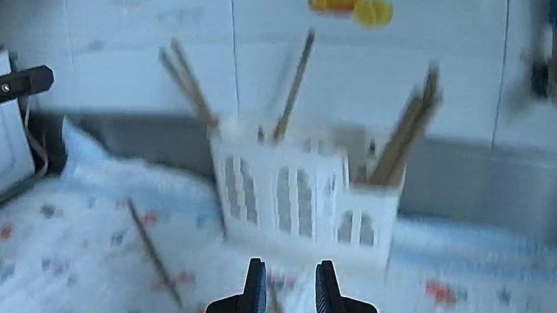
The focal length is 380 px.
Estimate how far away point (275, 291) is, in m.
0.364
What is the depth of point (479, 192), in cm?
40.8
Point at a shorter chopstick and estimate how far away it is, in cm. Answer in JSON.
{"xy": [146, 240], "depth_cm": 44.3}
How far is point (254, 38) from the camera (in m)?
0.448
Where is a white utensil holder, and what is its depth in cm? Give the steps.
Position in the image: (288, 195)
Edge pixels: (296, 257), (310, 125)
Span in pixels = √((310 − 296)² + (257 − 125)²) = 133 px
Physical span ≈ 13.8 cm
Distance from the camera = focal length × physical span ÷ span in pixels = 380 × 13.8 ÷ 133 = 39.4 cm
